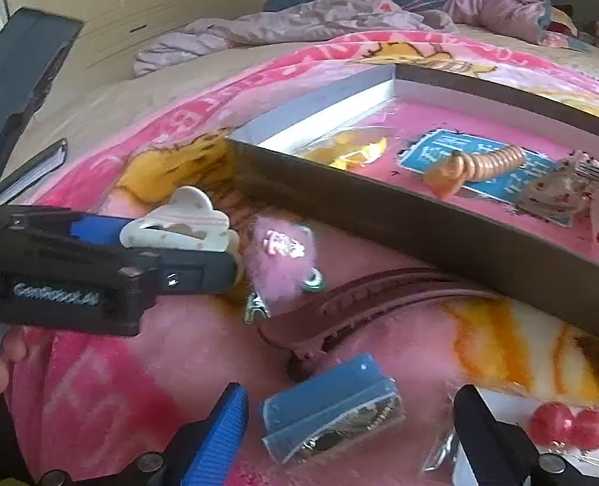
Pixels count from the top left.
<question>What's the distance between the shallow box seen at (472, 248) and the blue-carded jewelry packet seen at (330, 410)? Round it.</question>
<answer>Around 9 centimeters.</answer>
<question>Depth to the spot at (125, 454), please. Round it.</question>
<answer>Around 13 centimeters.</answer>
<question>Estimate depth: the shallow box seen at (472, 248). Round it.</question>
<answer>Around 14 centimeters.</answer>
<question>How far is the blue-carded jewelry packet seen at (330, 410) from where the picture was taken? Round it.</question>
<answer>Around 10 centimeters.</answer>
<question>does the spot at (488, 56) sit further than 80 centimeters away from the lens
Answer yes or no.</question>
<answer>No.</answer>
